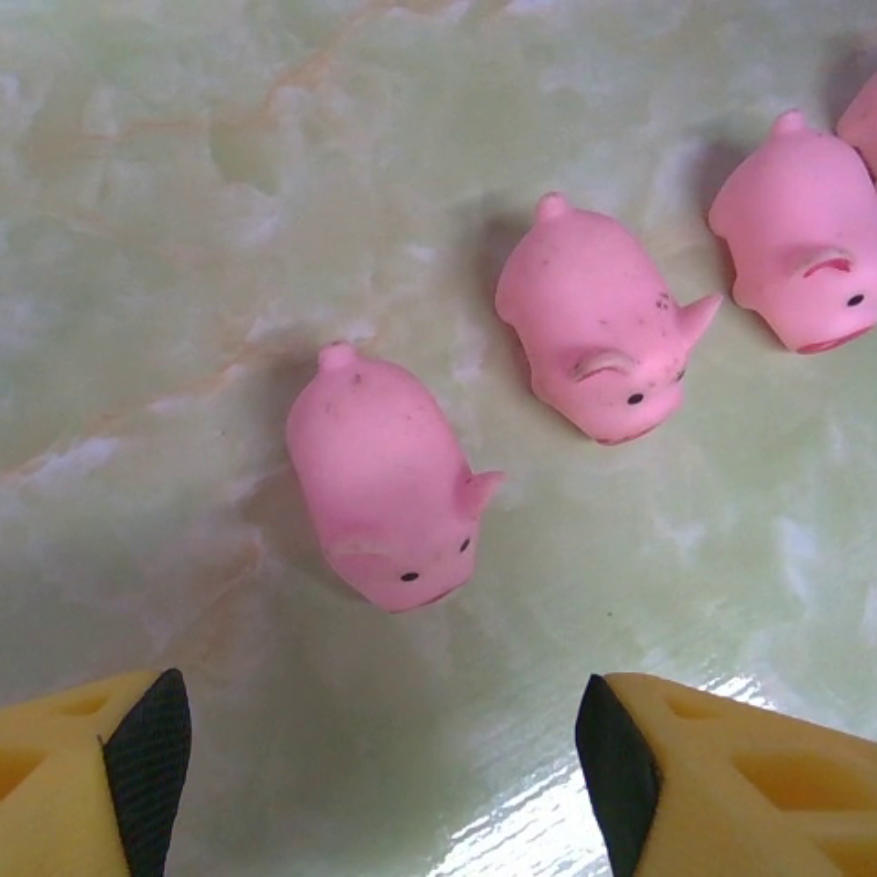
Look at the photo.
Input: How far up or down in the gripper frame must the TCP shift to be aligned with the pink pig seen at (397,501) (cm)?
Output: 0.4 up
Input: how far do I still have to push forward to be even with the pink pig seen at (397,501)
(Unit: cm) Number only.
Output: 3.2
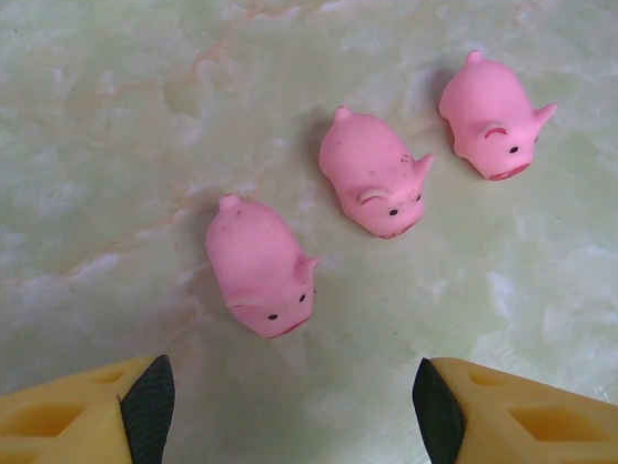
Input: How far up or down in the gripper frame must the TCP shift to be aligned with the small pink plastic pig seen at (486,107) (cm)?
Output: 2.8 up
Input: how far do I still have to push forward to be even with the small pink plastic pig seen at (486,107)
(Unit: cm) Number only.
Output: 9.6
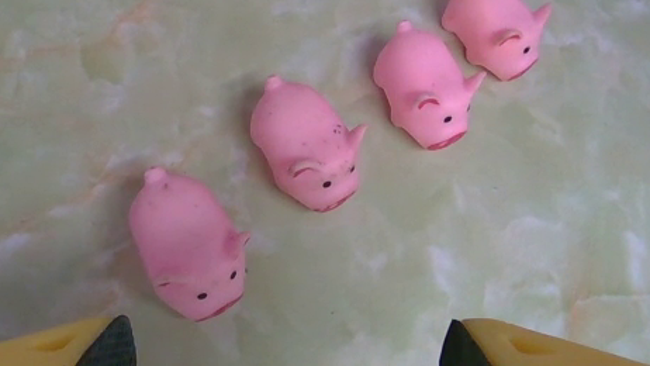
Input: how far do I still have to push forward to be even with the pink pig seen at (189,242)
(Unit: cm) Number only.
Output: 6.1
